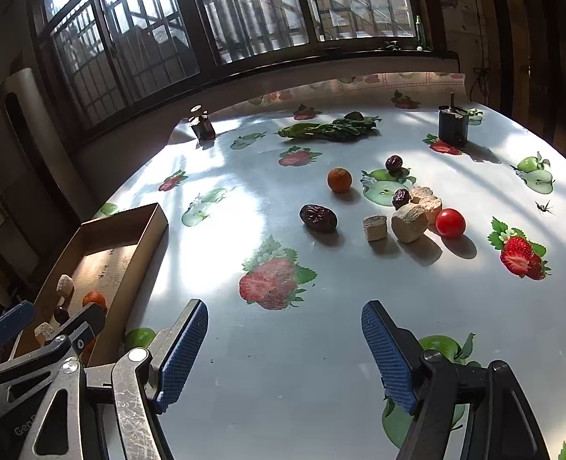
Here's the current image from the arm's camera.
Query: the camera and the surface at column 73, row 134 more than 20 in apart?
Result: yes
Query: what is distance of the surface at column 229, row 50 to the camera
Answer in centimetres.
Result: Close to 119.5 cm.
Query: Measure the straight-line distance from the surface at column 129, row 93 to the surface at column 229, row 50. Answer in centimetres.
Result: About 76.7 cm.
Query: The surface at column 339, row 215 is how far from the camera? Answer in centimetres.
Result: Depth: 29.0 cm.
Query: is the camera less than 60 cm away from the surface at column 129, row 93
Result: no
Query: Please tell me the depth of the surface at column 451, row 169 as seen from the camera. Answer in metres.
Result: It's roughly 0.309 m from the lens.
